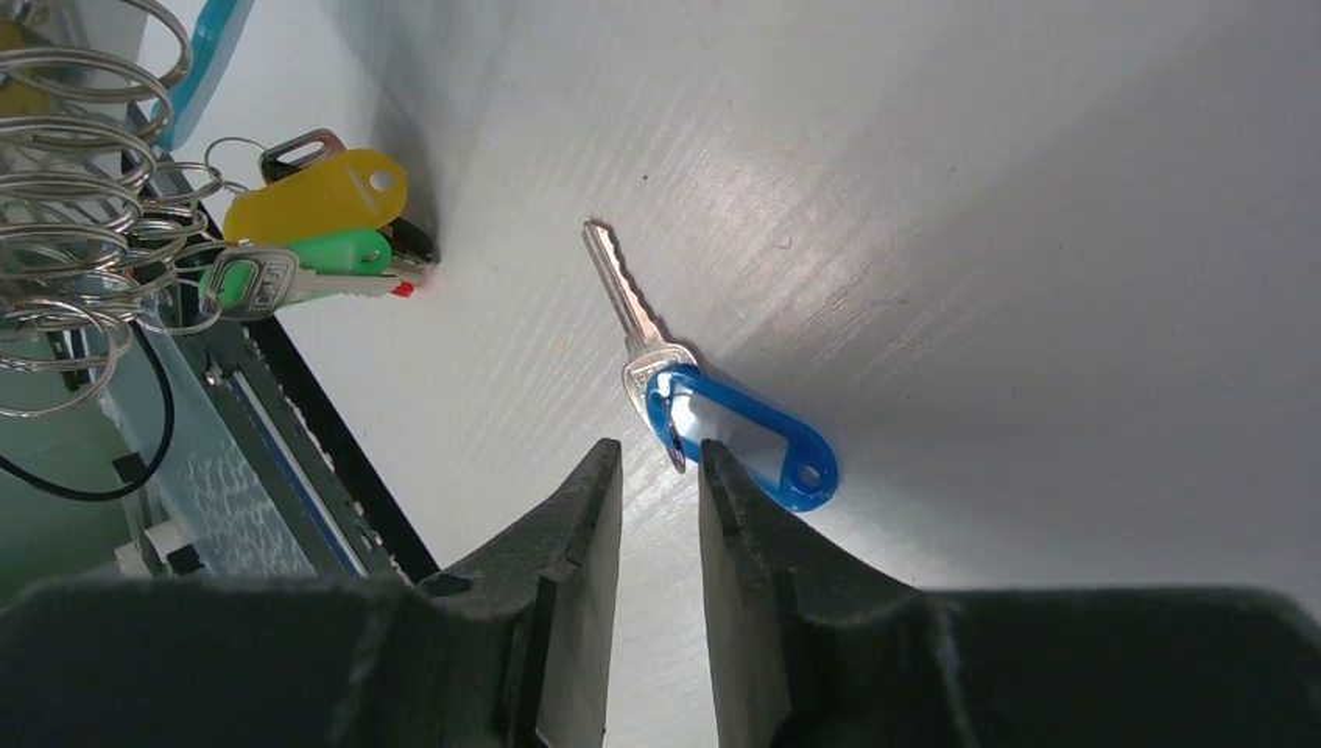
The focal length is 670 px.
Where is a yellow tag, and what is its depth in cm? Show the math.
Pixel: (346, 194)
Opposite edges: (308, 167), (320, 236)
Size in pixels = √((320 - 308)² + (236 - 167)²) = 70 px
Actual size ≈ 2.0 cm
Distance from the camera = focal length × actual size / size in pixels = 670 × 2.0 / 70 = 19.1 cm
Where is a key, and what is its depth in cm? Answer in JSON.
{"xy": [653, 351], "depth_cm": 15.7}
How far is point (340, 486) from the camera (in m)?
0.34
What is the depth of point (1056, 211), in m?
0.10
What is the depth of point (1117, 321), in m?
0.10
